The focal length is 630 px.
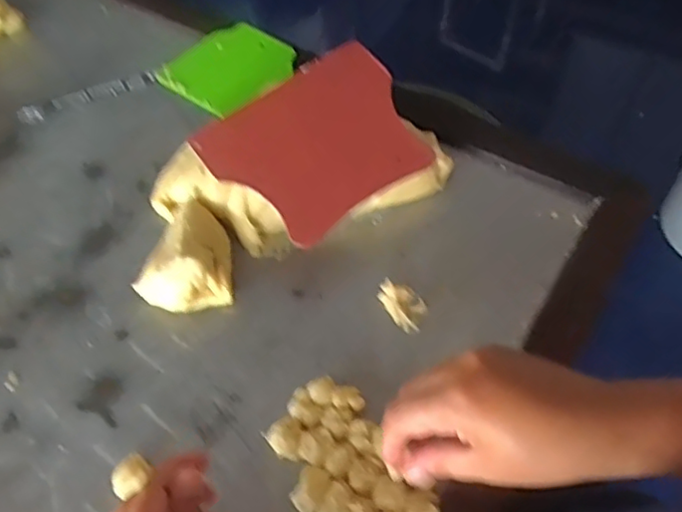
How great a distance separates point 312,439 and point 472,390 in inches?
5.58

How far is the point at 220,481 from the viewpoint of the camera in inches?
16.70

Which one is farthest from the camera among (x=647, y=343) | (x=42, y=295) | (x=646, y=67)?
(x=646, y=67)

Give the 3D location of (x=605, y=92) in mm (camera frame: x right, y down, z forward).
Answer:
(811, -502, 1925)

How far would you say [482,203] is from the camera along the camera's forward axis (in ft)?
1.80

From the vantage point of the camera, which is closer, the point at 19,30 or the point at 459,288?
the point at 459,288

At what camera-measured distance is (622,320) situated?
4.767 ft

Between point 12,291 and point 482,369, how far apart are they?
376mm

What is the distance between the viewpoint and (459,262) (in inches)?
20.44

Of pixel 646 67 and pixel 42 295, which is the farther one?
pixel 646 67

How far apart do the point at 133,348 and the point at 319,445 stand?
0.16 meters

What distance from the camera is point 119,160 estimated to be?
571mm

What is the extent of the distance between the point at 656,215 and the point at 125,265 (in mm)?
1201

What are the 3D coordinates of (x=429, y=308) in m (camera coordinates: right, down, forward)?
(0.070, 0.041, 0.493)

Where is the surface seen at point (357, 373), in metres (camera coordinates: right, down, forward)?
(0.013, 0.088, 0.470)

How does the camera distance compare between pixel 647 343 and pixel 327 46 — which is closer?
pixel 647 343

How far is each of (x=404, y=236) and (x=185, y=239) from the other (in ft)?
0.59

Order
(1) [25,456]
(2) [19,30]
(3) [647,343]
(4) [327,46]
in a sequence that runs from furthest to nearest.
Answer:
(4) [327,46]
(3) [647,343]
(2) [19,30]
(1) [25,456]

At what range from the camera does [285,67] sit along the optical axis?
2.070 feet

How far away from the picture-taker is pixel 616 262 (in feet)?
4.70

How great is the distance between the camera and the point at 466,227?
1.766 feet

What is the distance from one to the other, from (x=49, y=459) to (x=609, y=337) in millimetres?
1329

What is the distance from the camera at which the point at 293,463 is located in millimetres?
430
